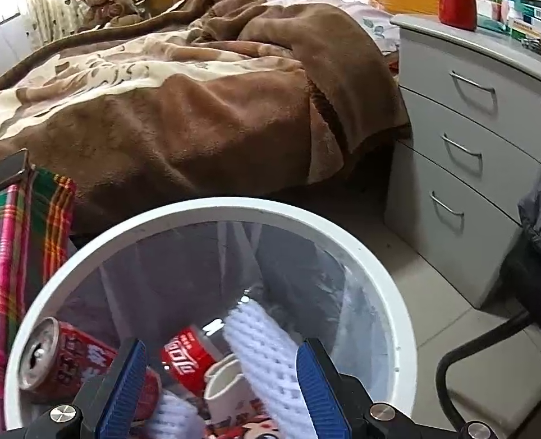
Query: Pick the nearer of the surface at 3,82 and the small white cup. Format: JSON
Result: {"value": "small white cup"}
